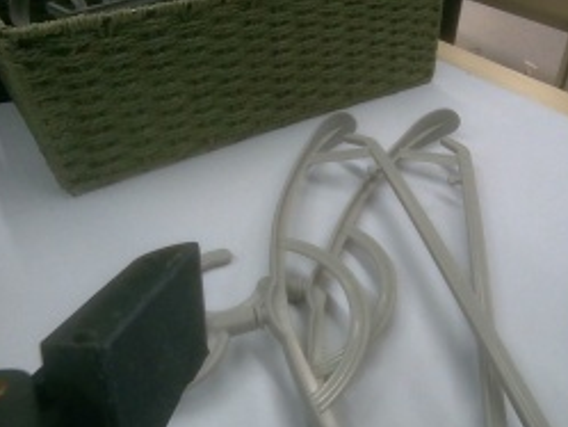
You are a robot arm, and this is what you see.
(1) How far would I have to move to get from the spot at 309,423 to the spot at 110,183 in a straight line?
A: 14.1 centimetres
B: 25.4 centimetres
C: 7.8 centimetres
D: 4.3 centimetres
Solution: B
(2) What's the z-distance of the spot at 309,423 from the camera?
A: 45.3 centimetres
B: 92.4 centimetres
C: 22.2 centimetres
Solution: C
(3) Of the spot at 496,204 and the spot at 233,357, which sits deeper in the scene?
A: the spot at 233,357
B: the spot at 496,204
Solution: B
(4) Could you check if the spot at 482,7 is closer to the camera than 500 centimetres?
A: Yes
B: No
Solution: A
(5) Estimate the real-world distance between the spot at 482,7 and the spot at 420,156.
A: 103.7 centimetres
B: 431.6 centimetres
C: 880.4 centimetres
D: 211.6 centimetres
Solution: D
(6) Please estimate how far the spot at 293,183 lies from the spot at 233,357.
A: 15.2 centimetres
B: 23.5 centimetres
Solution: A
(7) Quick one: depth of the spot at 420,156?
A: 17.8 centimetres
B: 38.1 centimetres
Solution: B
(8) Along the viewing direction, how far away is the spot at 293,183?
A: 58.2 centimetres
B: 37.2 centimetres
C: 91.0 centimetres
D: 142.3 centimetres
Solution: B
